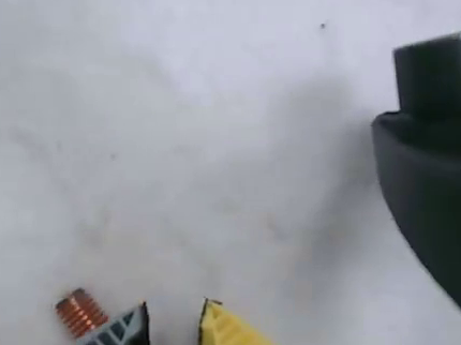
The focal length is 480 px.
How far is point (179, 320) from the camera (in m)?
0.148
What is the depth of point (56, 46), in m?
0.142
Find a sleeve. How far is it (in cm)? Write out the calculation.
Pixel: (441, 75)
Edges: (437, 38), (448, 116)
Size in pixels = sqrt((448 - 437)^2 + (116 - 38)^2) = 79 px
True size: about 1.8 cm
Distance from the camera = focal length * true size / size in pixels = 480 * 1.8 / 79 = 10.9 cm
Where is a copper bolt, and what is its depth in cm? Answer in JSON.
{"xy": [77, 313], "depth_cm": 13.9}
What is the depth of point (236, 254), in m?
0.148
